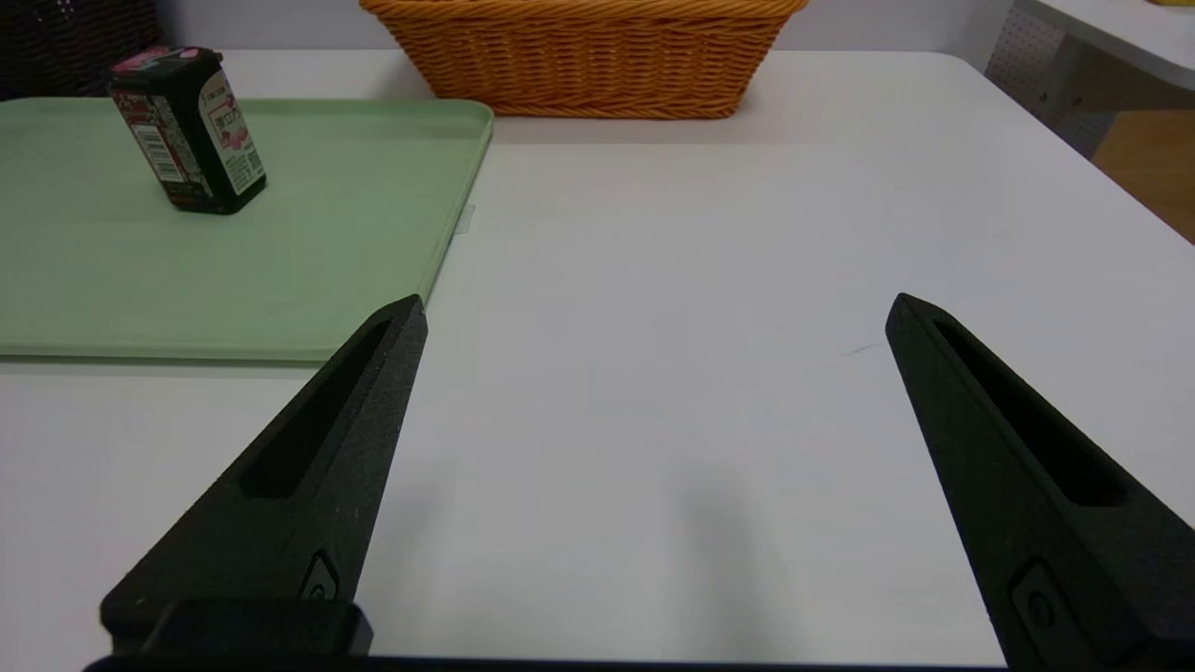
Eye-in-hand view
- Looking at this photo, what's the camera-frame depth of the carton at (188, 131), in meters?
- 0.315 meters
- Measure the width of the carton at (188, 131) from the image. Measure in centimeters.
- 5.5 centimeters
